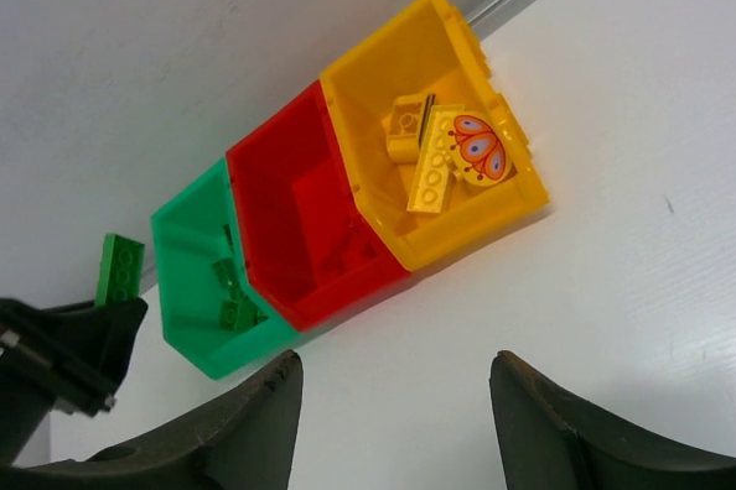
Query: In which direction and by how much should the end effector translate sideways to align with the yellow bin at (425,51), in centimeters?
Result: Right 2.4 centimeters.
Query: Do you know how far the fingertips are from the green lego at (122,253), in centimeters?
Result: 30.8 centimeters.
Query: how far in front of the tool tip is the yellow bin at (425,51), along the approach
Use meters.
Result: 0.336 meters.
